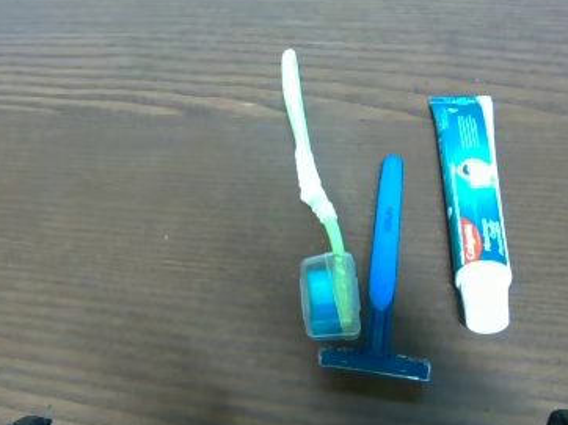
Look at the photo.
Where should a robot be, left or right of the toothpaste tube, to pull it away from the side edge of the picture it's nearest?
left
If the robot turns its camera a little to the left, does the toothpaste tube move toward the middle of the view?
no
